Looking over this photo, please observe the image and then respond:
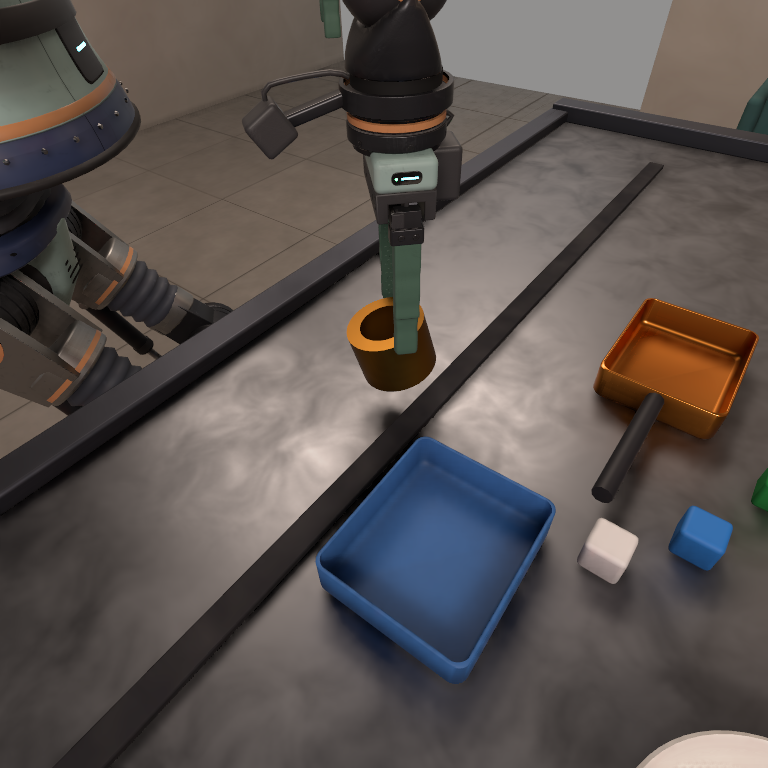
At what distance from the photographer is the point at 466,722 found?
31.8 centimetres

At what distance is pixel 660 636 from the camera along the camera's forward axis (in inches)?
13.79

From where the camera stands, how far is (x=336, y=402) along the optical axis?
51.0 centimetres

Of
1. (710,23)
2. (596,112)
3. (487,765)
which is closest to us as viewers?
(487,765)

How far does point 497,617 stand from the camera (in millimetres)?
331

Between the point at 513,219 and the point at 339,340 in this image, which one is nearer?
the point at 339,340

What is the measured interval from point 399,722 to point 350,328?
0.946ft

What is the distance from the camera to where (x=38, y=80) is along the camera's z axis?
58.8 cm

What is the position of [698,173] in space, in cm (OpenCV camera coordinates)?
(51.4, -34.4, 86.1)

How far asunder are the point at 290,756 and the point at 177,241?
2.323 metres

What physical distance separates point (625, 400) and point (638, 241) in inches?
12.88

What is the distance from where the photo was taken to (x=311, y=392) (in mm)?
521

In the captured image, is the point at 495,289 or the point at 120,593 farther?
the point at 495,289

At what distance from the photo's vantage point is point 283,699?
1.078 feet

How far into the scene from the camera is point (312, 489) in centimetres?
43.9

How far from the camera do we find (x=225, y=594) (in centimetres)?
36.9

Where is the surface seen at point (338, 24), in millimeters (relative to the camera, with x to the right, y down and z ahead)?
(-50, -394, 576)

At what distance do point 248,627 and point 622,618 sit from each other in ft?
0.839

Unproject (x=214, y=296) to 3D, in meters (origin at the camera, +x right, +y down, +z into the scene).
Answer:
(-0.643, -0.332, 1.997)

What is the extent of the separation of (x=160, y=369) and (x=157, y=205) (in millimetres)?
2374

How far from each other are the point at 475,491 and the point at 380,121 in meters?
0.281

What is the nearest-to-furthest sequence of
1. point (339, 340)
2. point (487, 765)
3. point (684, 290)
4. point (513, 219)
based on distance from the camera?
point (487, 765) < point (339, 340) < point (684, 290) < point (513, 219)

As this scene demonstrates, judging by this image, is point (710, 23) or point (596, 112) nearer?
point (596, 112)
